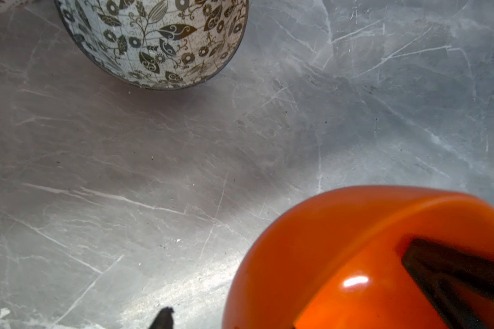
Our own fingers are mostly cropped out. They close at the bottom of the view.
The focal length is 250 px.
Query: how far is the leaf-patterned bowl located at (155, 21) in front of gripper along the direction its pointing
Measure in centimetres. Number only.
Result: 16.7
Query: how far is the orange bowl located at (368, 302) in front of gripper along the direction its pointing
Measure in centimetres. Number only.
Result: 3.5
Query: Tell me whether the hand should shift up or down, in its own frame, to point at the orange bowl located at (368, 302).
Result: down
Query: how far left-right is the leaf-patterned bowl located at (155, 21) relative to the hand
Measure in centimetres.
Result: 5.3 left
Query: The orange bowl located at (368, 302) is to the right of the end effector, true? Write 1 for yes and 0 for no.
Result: 1
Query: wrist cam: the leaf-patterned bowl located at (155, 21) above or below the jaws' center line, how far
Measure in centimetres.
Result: 10.6 up
